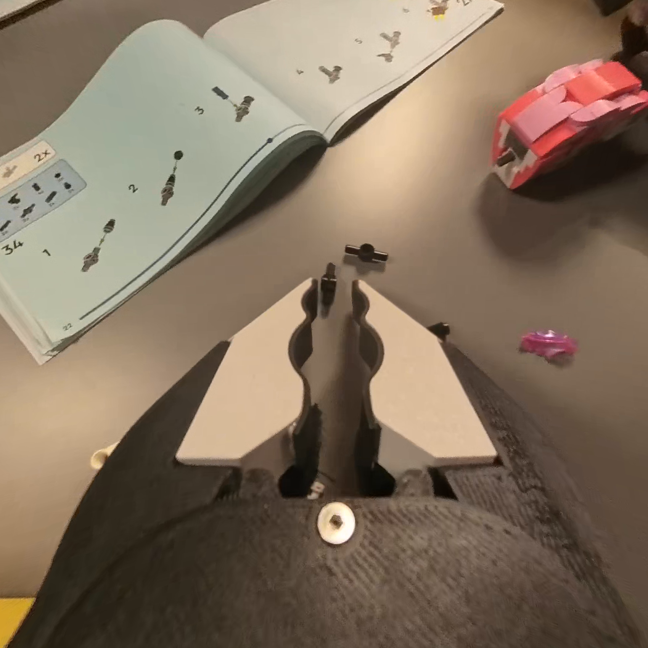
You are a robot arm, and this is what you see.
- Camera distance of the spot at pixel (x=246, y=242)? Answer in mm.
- approximately 172 millimeters
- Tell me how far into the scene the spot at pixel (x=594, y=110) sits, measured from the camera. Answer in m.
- approximately 0.13 meters
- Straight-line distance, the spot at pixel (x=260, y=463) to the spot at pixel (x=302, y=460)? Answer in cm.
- approximately 8 centimeters
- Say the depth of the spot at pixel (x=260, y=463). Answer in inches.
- approximately 3 inches
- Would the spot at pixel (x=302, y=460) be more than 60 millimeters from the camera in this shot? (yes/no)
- yes
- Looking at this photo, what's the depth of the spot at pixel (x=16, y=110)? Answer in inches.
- approximately 8 inches
